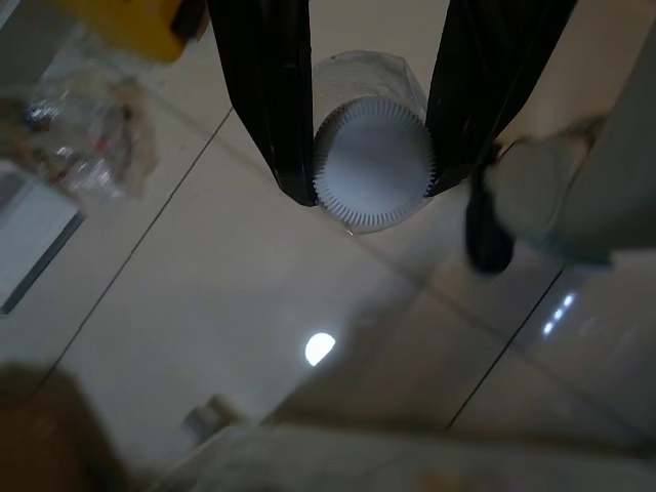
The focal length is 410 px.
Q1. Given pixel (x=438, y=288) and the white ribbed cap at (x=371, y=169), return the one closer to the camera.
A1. the white ribbed cap at (x=371, y=169)

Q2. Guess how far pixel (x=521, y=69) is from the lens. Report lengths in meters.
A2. 0.065 m

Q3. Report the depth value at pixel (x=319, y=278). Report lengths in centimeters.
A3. 66.3 cm

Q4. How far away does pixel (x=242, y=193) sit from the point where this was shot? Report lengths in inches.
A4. 27.0 in

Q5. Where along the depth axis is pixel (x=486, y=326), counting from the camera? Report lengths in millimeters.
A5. 625 mm

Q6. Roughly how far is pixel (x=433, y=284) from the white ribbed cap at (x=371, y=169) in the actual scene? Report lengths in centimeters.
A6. 57.7 cm

